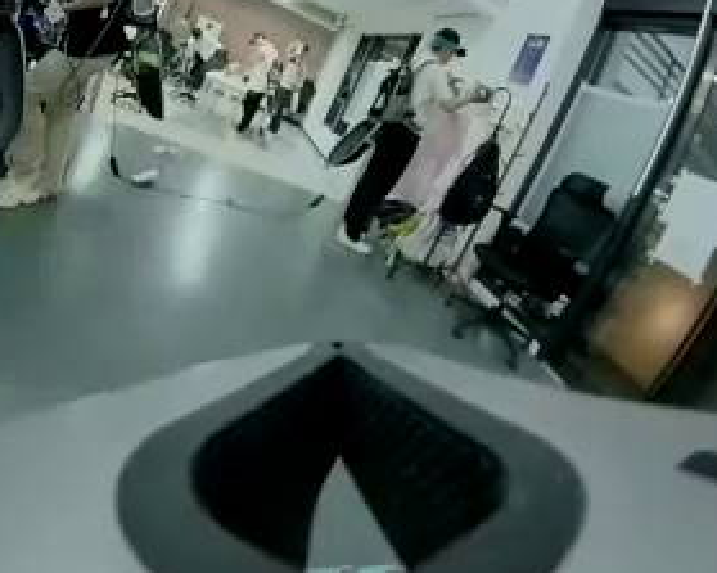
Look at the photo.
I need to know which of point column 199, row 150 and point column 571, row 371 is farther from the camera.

point column 199, row 150

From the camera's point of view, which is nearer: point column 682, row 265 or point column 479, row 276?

point column 682, row 265

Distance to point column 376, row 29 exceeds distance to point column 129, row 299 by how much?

3.48 m

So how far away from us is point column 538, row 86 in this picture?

2.59 m

